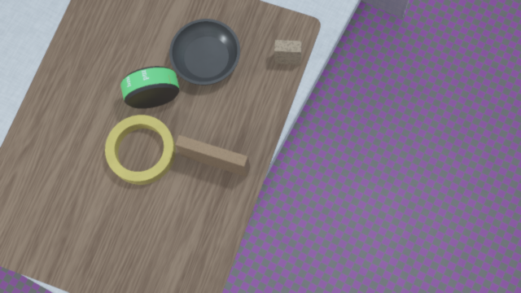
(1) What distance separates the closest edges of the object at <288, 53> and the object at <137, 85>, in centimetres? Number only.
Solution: 15
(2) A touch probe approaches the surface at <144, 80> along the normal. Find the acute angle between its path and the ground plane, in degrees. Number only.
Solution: 88
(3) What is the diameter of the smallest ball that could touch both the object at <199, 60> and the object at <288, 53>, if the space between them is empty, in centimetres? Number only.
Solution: 5
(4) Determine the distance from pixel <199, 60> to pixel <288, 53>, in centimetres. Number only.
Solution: 15
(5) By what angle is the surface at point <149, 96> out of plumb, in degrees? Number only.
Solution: 0
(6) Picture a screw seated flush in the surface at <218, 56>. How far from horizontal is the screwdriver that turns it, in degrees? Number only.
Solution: 90
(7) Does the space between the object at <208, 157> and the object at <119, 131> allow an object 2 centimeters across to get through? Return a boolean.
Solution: false
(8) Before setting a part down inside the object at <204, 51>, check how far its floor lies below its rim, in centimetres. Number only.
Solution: 2
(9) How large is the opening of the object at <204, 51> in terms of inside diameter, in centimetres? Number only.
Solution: 10
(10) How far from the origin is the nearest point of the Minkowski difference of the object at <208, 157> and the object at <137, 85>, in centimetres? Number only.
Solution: 7
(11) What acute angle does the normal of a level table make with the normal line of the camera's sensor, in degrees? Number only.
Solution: 16
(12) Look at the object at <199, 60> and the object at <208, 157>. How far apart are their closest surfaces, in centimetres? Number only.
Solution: 9
